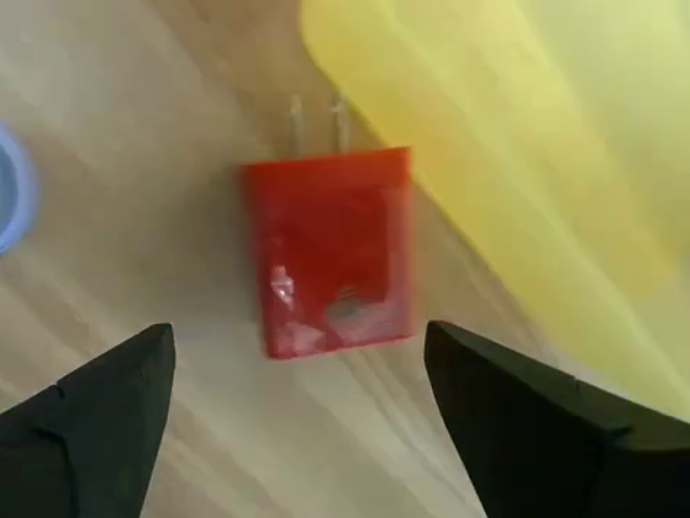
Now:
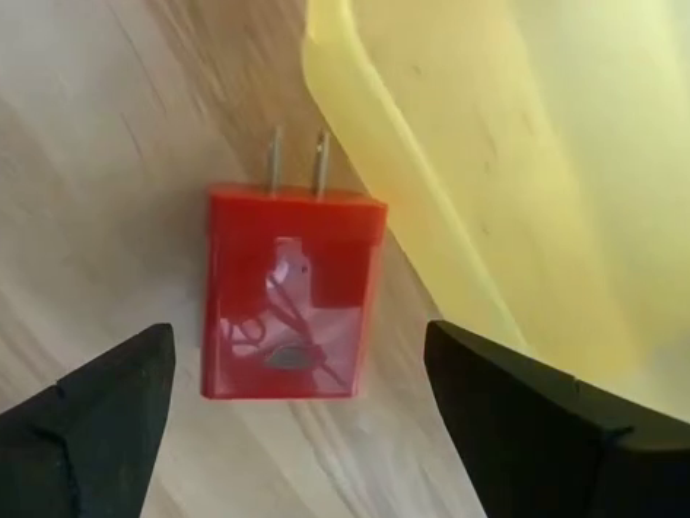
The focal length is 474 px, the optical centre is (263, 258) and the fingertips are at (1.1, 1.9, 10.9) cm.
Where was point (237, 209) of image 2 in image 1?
[271, 174]
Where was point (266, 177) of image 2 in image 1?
[289, 146]
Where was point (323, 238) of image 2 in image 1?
[354, 188]
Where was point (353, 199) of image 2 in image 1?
[375, 149]
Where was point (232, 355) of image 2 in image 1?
[290, 316]
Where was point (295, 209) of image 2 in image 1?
[323, 165]
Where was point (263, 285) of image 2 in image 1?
[306, 243]
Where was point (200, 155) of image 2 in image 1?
[225, 141]
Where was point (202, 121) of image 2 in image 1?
[221, 109]
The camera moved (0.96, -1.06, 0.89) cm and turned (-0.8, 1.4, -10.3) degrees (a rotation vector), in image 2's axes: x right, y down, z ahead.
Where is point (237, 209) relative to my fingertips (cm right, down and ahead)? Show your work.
In image 1: (271, 174)
Lens distortion: small
Corrected for the turn = (271, 174) rotated by (0.8, -1.4, 10.3) degrees = (275, 169)
Disparity in y = 169 - 209 = -40 px
Pixels from centre = 169 - 258 = -89 px
Depth = (focal length * move down - pixels from centre * move ahead) / disparity = (474 * (-1.06) - (-89) * 0.89) / (-40) = (-502.44 - (-79.21)) / (-40) = -423.23 / (-40) = 10.6 cm
Right of the camera = (x - centre x) * depth / focal length = (237 - 263) * 10.6 / 474 = -0.6 cm
Down from the camera = (y - centre y) * depth / focal length = (209 - 258) * 10.6 / 474 = -1.1 cm
From the fingertips = (right, down, depth) - fingertips = (-0.6, -1.1, 10.6) - (1.1, 1.9, 10.9) = (-1.7, -3.0, -0.3) cm
Would the fingertips close on that exact spot? no
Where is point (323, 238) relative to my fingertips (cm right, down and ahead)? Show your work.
In image 1: (354, 188)
Lens distortion: small
Corrected for the turn = (354, 188) rotated by (0.8, -1.4, 10.3) degrees = (354, 198)
Disparity in y = 198 - 238 = -40 px
Pixels from centre = 198 - 258 = -60 px
Depth = (focal length * move down - pixels from centre * move ahead) / disparity = (474 * (-1.06) - (-60) * 0.89) / (-40) = (-502.44 - (-53.4)) / (-40) = -449.04 / (-40) = 11.2 cm
Right of the camera = (x - centre x) * depth / focal length = (323 - 263) * 11.2 / 474 = 1.4 cm
Down from the camera = (y - centre y) * depth / focal length = (238 - 258) * 11.2 / 474 = -0.5 cm
From the fingertips = (right, down, depth) - fingertips = (1.4, -0.5, 11.2) - (1.1, 1.9, 10.9) = (0.3, -2.4, 0.3) cm
Would the fingertips close on that exact spot? no
